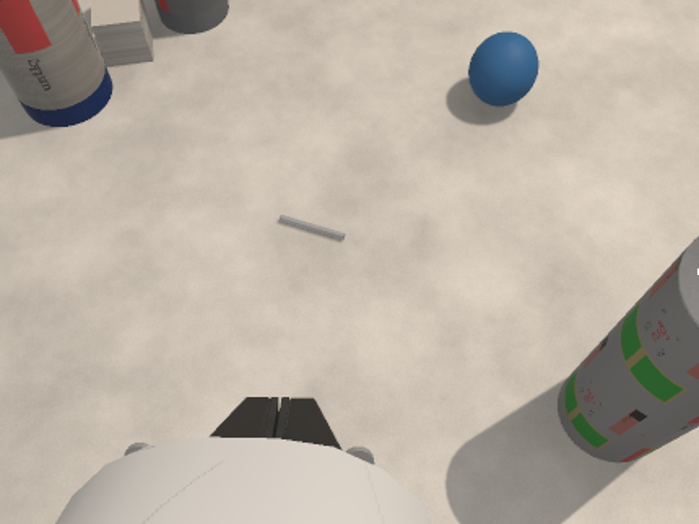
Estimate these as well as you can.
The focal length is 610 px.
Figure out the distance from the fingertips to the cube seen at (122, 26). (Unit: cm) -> 35.7 cm
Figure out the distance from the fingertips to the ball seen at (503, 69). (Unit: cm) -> 30.6 cm
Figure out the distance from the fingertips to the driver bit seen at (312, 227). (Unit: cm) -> 22.8 cm
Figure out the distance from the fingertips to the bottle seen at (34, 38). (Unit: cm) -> 31.3 cm
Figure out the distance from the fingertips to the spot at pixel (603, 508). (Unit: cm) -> 21.4 cm
